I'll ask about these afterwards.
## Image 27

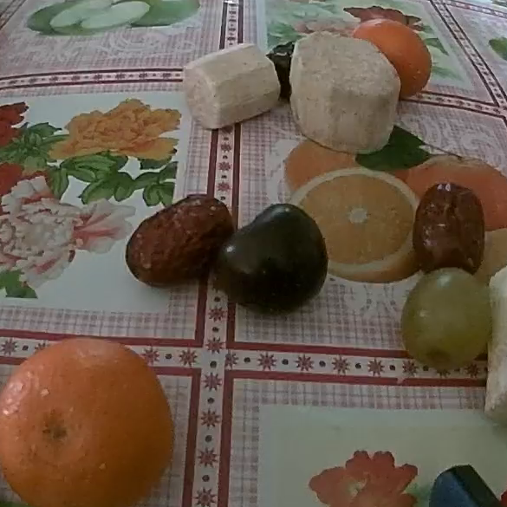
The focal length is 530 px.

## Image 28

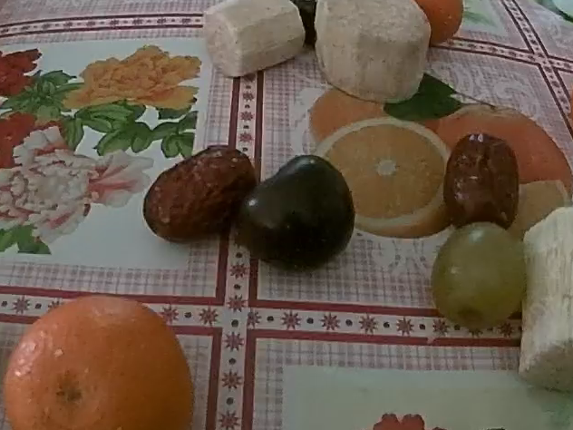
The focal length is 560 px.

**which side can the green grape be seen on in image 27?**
right

